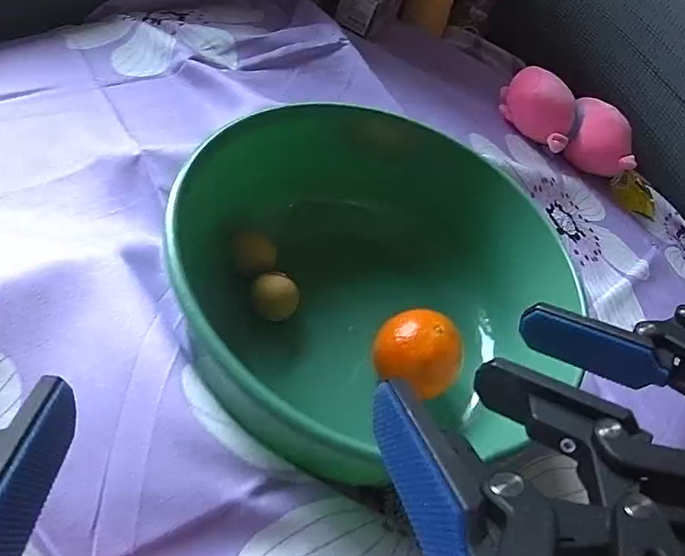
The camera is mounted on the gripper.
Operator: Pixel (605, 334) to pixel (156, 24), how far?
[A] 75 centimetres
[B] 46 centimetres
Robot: B
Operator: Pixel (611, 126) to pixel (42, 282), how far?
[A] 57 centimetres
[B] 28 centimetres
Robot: A
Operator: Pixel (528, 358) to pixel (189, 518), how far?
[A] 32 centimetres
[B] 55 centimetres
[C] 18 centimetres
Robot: C
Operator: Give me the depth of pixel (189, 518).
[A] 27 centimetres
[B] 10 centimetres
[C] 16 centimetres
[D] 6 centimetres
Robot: C
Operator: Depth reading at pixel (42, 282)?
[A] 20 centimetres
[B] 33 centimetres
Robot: A
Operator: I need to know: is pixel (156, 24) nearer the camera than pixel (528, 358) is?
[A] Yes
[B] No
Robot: B
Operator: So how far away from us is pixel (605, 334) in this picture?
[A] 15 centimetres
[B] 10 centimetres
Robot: A
